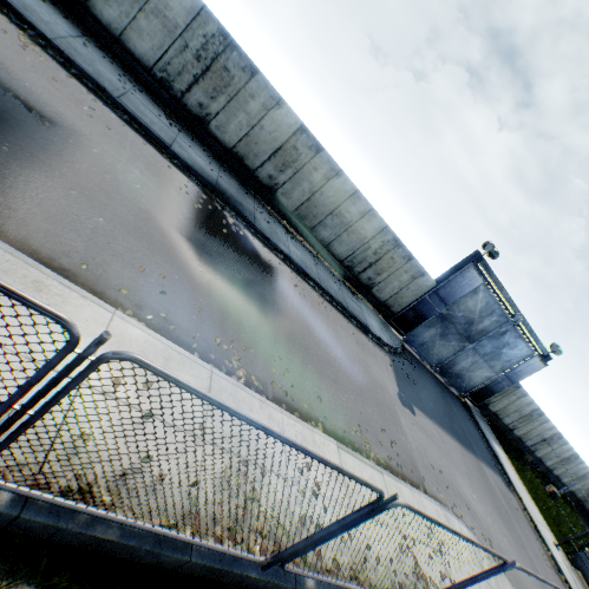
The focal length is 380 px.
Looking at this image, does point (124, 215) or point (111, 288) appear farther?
point (124, 215)

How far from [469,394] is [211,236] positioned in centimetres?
2248

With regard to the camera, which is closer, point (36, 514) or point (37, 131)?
point (36, 514)

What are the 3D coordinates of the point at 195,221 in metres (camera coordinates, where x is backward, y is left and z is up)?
(-10.52, 2.71, 2.05)

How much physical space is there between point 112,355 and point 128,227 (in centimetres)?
590

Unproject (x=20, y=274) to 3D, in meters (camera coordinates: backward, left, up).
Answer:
(-5.14, 3.56, 0.28)

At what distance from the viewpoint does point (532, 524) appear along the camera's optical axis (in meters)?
19.4

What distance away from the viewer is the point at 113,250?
23.5 feet

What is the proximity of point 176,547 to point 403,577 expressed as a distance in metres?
5.35

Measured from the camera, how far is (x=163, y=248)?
27.8ft

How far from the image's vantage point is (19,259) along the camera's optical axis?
526 centimetres

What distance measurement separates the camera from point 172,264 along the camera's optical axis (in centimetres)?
838

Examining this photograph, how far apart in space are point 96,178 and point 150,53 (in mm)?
7438

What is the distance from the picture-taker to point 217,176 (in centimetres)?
1368

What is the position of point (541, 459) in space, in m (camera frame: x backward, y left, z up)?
(-33.09, -21.99, -14.62)

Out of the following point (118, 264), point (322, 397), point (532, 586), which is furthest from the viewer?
point (532, 586)

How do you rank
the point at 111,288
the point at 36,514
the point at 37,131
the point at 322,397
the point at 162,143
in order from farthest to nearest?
the point at 162,143 > the point at 322,397 > the point at 37,131 > the point at 111,288 > the point at 36,514

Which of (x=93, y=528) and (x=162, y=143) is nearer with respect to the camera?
(x=93, y=528)

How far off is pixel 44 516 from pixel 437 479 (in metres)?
12.3

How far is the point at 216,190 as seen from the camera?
41.9 feet

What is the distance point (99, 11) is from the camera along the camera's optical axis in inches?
472

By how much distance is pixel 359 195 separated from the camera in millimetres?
16465

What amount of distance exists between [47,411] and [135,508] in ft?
6.87
